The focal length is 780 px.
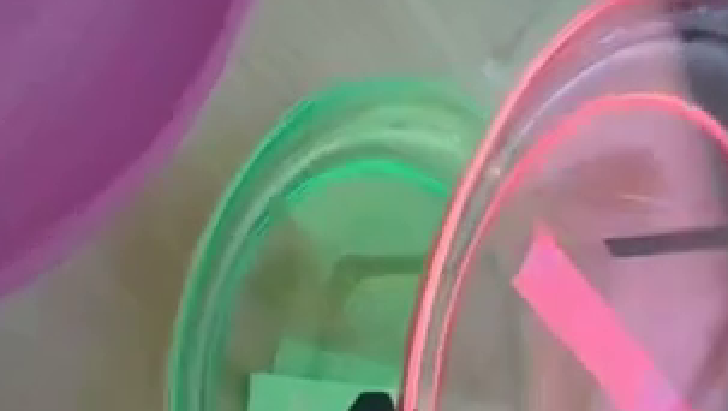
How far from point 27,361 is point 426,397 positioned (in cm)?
6.6

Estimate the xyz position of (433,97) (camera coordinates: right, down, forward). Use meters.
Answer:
(0.019, -0.030, 0.225)

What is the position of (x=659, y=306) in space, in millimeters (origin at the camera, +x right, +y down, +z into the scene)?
(58, 20, 156)

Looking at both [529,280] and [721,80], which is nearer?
[529,280]

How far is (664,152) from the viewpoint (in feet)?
0.513

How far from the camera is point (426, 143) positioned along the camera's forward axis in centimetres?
22.0

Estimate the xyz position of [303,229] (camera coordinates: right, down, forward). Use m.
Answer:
(-0.014, 0.006, 0.180)

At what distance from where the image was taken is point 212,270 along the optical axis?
0.519ft

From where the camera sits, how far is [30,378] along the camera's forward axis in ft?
0.408

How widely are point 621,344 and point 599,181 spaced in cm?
3.1

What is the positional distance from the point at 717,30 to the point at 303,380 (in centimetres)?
10.9

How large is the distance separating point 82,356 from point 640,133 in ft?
0.361

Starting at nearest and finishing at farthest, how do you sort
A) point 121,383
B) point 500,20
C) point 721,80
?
point 121,383 → point 721,80 → point 500,20

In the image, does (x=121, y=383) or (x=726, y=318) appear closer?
(x=121, y=383)

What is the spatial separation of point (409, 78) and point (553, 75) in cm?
9.1

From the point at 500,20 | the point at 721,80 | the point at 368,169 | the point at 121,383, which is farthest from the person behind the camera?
the point at 500,20

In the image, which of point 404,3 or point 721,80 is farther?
point 404,3

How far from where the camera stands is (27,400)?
12.3 centimetres

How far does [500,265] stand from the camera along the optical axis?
13.4 centimetres

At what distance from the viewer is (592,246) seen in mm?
147

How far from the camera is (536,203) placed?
0.455 feet

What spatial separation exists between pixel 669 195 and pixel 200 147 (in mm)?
94

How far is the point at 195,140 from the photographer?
0.159 m
